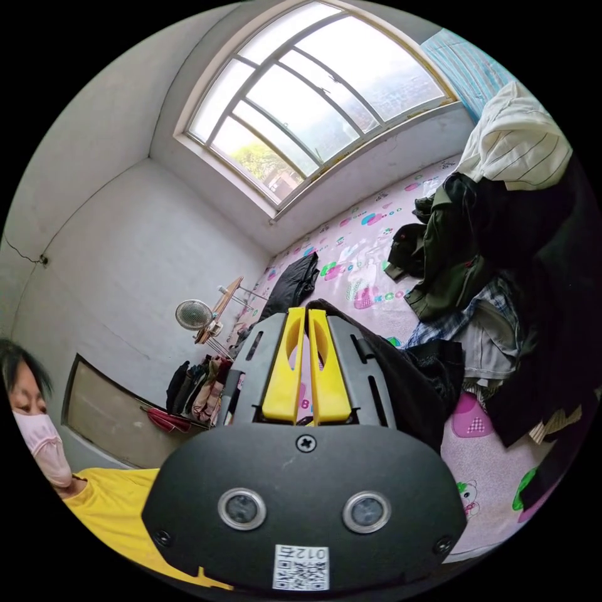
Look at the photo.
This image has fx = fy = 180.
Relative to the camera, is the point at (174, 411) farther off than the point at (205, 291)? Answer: No
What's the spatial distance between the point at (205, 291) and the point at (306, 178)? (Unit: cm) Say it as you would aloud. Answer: One hundred eighty-five centimetres
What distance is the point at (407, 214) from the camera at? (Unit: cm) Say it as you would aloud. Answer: Ninety-nine centimetres
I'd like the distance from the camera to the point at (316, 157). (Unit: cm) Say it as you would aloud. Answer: One hundred fifty-seven centimetres
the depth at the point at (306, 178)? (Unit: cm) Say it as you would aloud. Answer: One hundred seventy-nine centimetres
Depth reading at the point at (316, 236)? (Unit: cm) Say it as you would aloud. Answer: One hundred ninety-five centimetres
